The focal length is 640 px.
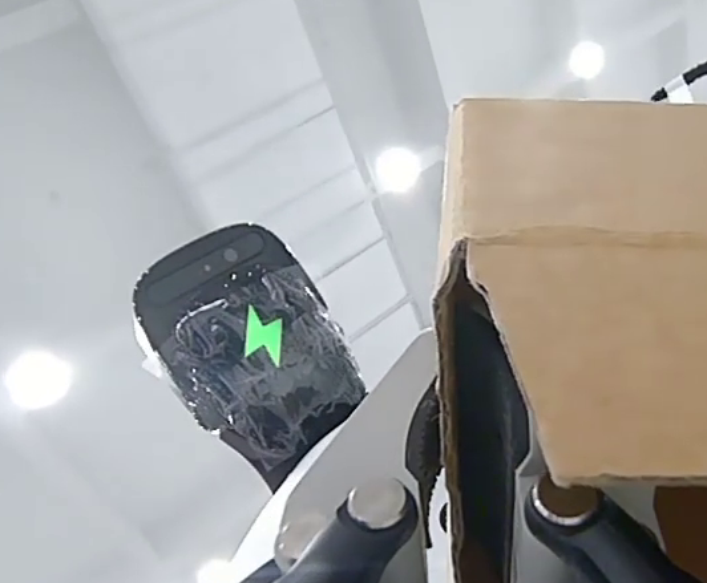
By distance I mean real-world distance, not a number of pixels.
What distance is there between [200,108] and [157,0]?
61.7 cm

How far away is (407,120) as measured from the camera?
4981mm

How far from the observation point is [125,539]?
4.61 m

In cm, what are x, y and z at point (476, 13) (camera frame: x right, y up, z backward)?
(92.3, 219.2, -515.0)

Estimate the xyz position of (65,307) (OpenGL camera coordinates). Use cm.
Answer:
(-169.5, -12.0, -426.6)

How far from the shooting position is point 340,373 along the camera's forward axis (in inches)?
23.58

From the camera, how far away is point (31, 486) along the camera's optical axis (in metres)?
4.34

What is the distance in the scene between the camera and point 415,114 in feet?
16.33

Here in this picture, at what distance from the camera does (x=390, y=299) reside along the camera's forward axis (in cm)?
493.0

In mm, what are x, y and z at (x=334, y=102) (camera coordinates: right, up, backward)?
(-156, 1304, -4761)

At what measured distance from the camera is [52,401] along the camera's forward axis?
4.31 meters

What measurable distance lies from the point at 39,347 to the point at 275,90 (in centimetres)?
211.9

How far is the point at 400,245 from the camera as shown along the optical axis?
4.92 m

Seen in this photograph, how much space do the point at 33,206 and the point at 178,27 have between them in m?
1.33

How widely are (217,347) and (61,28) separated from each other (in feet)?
13.29

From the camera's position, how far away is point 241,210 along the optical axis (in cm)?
452.9
